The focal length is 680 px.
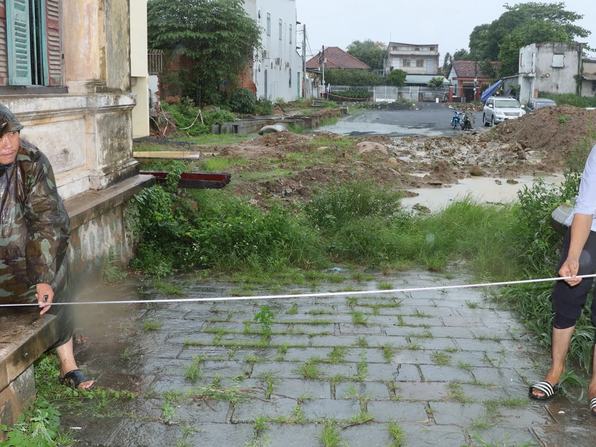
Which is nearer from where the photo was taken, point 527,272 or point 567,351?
point 567,351

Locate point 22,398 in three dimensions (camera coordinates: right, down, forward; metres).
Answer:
(-1.41, 0.90, 3.53)

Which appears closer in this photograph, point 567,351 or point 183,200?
point 567,351

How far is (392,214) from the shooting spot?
9.07 meters

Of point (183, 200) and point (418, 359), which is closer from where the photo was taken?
point (418, 359)

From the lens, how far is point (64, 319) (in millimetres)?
4019

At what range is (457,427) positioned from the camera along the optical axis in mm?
3669

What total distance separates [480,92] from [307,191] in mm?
57299

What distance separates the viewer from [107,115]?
659cm

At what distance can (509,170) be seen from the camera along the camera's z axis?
18.5m

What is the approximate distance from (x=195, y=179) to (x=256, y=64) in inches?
1162

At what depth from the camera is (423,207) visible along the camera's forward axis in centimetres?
1100

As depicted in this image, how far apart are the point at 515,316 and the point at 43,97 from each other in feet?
13.8

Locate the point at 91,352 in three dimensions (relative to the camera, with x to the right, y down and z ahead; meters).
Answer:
(-1.43, 0.89, 4.75)

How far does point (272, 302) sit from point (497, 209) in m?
4.68

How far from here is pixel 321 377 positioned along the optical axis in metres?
4.34

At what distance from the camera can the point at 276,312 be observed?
18.9 ft

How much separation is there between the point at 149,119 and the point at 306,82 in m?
39.5

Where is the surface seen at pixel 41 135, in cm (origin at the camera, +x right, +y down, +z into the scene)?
(-201, -69, 539)

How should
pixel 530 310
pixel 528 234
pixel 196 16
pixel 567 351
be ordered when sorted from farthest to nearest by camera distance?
pixel 196 16, pixel 528 234, pixel 530 310, pixel 567 351

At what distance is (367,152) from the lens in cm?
2072

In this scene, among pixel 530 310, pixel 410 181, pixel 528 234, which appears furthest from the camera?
pixel 410 181

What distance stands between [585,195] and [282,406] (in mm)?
2090
